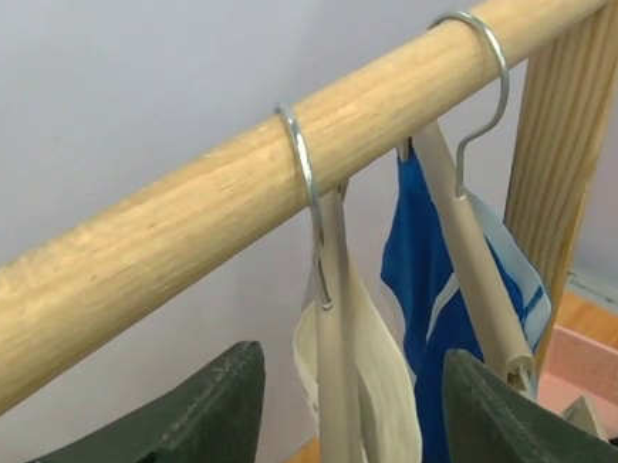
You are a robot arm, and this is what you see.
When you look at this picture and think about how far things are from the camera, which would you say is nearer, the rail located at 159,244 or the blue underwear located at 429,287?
the rail
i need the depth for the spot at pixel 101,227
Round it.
~15 centimeters
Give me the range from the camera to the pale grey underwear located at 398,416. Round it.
~21 centimeters
